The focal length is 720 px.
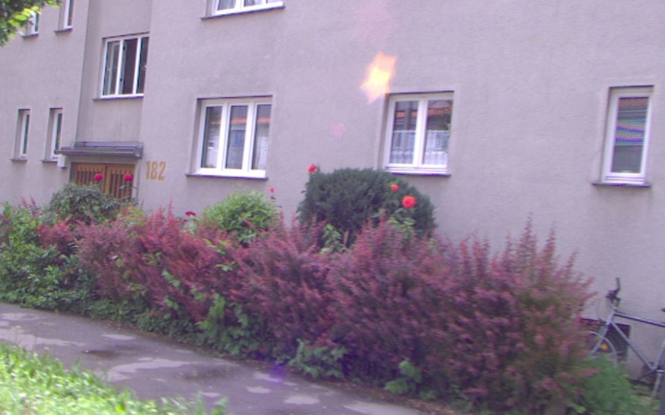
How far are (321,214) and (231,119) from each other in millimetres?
4313

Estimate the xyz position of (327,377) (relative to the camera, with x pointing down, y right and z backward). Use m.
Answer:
(1.57, -0.05, -6.85)

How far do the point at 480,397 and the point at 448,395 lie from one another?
40 cm

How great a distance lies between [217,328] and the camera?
7.70 metres

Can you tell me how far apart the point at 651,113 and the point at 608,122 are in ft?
1.47

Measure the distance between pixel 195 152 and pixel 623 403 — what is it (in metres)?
8.26

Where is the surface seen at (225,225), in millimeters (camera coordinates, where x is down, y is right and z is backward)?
(224, -1313, -8813)

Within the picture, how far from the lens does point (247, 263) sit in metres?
7.70

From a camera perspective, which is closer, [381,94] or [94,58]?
[381,94]

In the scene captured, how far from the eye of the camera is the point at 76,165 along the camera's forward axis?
558 inches

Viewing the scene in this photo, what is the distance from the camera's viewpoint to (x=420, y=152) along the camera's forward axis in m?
9.90

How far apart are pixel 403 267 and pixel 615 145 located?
356 cm

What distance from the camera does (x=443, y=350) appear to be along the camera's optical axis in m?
6.28

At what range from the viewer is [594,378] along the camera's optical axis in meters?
5.85

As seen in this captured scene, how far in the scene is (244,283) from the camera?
25.0 feet

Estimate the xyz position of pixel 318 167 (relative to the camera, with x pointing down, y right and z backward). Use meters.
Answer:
(-0.46, -0.18, -8.74)

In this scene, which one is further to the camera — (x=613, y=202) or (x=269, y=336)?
(x=613, y=202)

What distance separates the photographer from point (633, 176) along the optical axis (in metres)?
8.27

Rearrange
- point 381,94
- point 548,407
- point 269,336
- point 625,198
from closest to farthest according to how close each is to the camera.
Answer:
1. point 548,407
2. point 269,336
3. point 625,198
4. point 381,94

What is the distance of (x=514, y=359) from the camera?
19.6 feet

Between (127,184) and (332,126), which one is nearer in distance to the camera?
(332,126)

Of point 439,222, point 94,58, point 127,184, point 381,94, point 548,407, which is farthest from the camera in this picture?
point 94,58

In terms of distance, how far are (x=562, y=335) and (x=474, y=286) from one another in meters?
0.79
